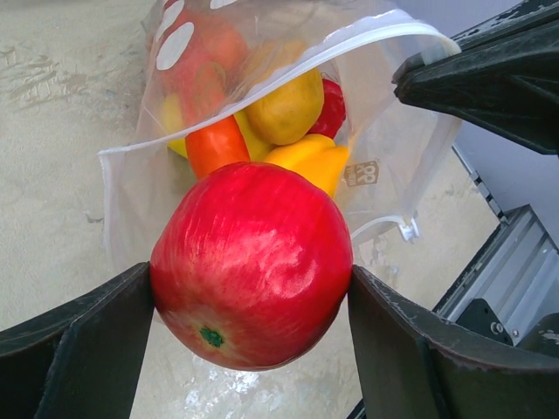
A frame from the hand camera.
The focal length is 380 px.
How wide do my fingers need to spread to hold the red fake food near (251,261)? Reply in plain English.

It's about 66 mm across.

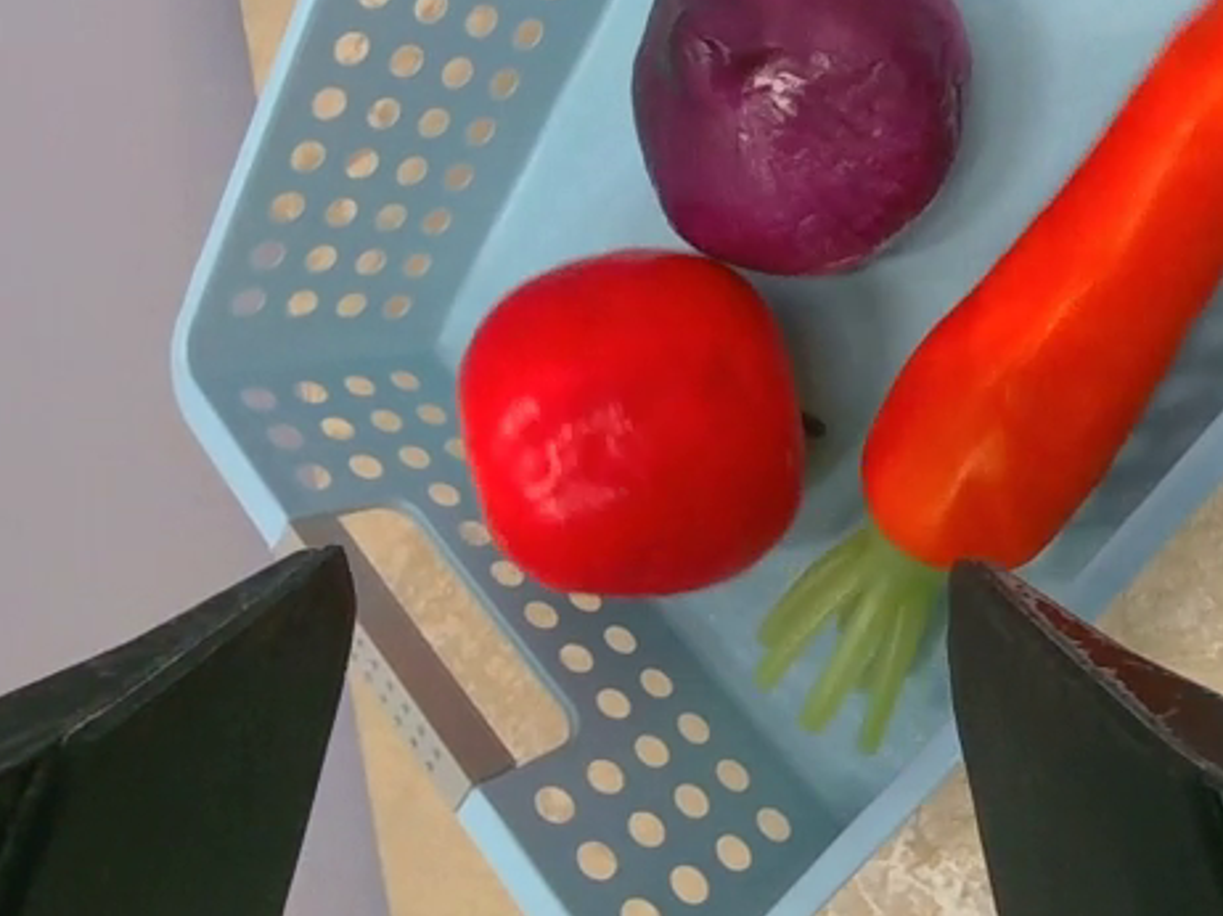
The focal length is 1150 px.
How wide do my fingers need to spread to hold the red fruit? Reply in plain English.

It's about 68 mm across.

